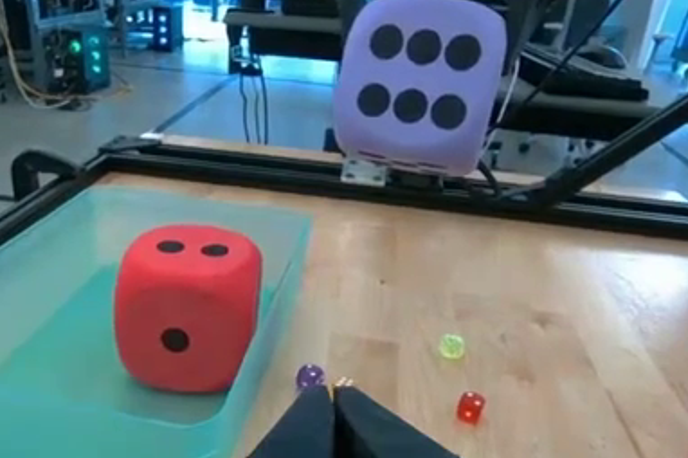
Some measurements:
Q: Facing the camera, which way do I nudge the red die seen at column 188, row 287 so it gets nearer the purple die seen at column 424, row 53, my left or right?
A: left
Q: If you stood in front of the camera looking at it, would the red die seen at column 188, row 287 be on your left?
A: no
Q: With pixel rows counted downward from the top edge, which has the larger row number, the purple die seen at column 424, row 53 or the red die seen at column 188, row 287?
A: the red die
